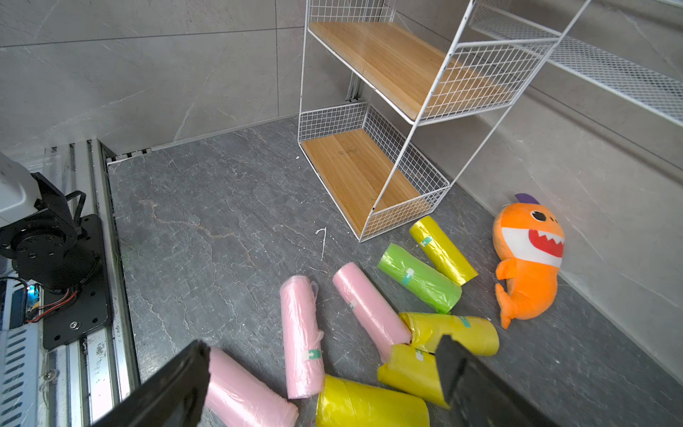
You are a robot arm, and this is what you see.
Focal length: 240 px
[request] To pick up the green roll at (425, 282), how wide is it across?
[reply] 4.9 centimetres
[request] Judging by the image, how wide do you think the pink roll at (378, 317) is?
[reply] 4.9 centimetres
[request] What is the true 3D distance from the pink roll at (378, 317) to the yellow roll at (451, 264)?
[reply] 17.5 centimetres
